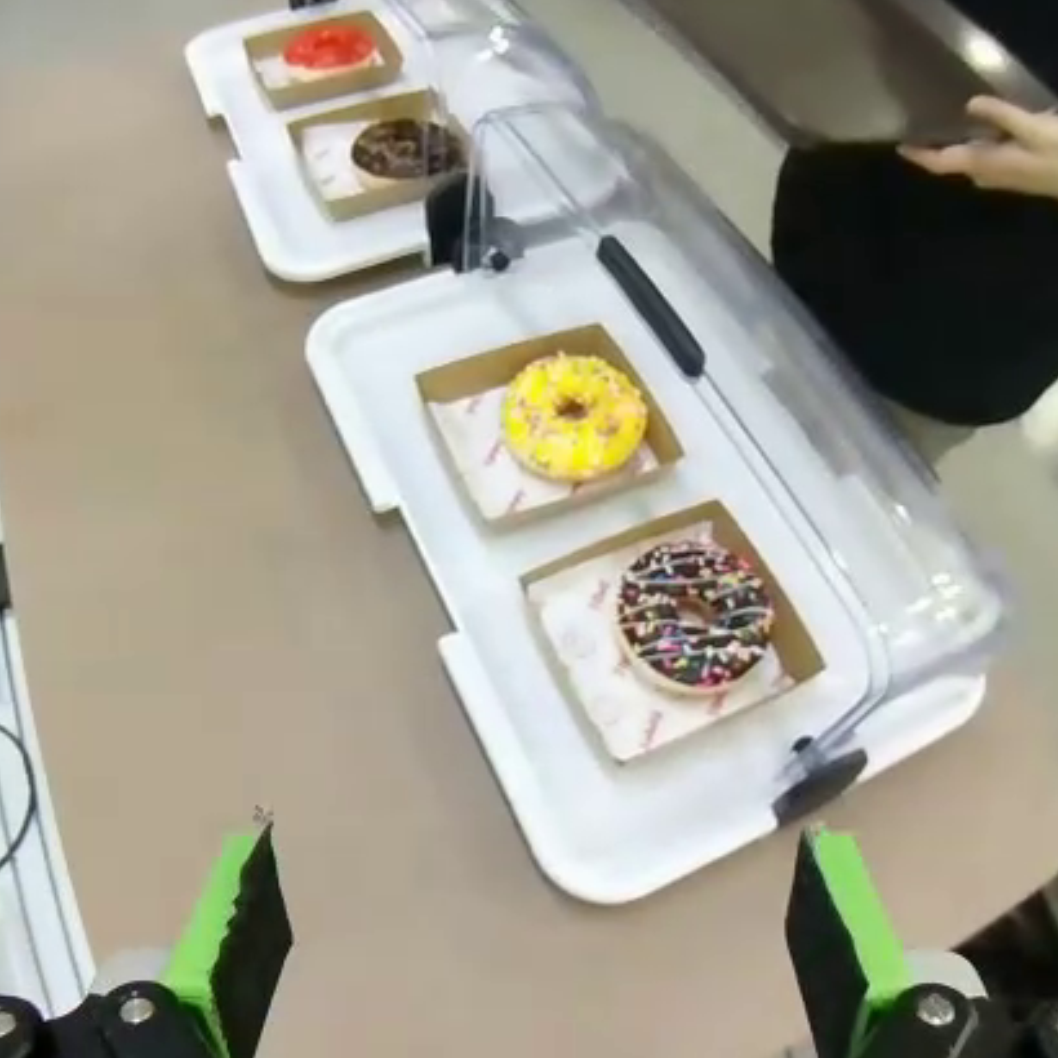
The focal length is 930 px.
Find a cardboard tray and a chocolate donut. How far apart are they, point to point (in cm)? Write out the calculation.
Cardboard tray: at (458, 380), depth ≈ 62.9 cm
Chocolate donut: at (692, 607), depth ≈ 52.9 cm
Gap in the image plane ≈ 20.6 cm
Depth gap = 62.9 − 52.9 = 10.0 cm
Distance = √(gap in the image plane² + depth gap²) = √(20.6² + 10.0²) = 22.9 cm
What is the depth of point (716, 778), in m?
0.50
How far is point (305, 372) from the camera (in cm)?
66.0
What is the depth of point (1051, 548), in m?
1.69
